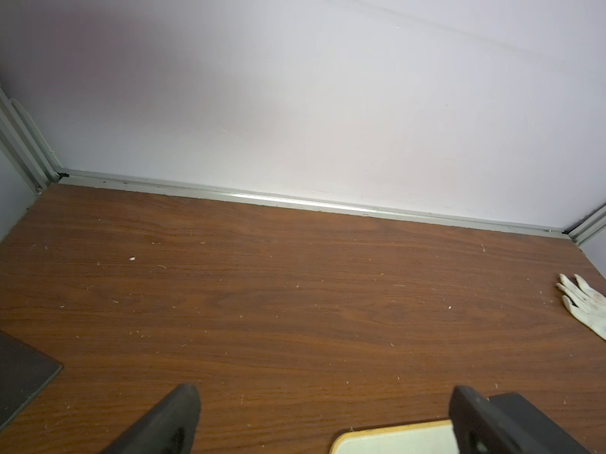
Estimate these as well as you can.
Farther one, the spot at pixel column 199, row 215 or the spot at pixel column 472, row 383?

The spot at pixel column 199, row 215.

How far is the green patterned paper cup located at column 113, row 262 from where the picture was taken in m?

Green patterned paper cup not visible.

Looking from the camera, how much further away is the spot at pixel column 467, row 162 than the board located at column 392, row 436 in m?

Approximately 0.205 m.

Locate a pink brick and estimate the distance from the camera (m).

Not in frame.

Of the spot at pixel column 592, row 312 and the spot at pixel column 598, row 243, which sits deeper in the scene?

The spot at pixel column 598, row 243.

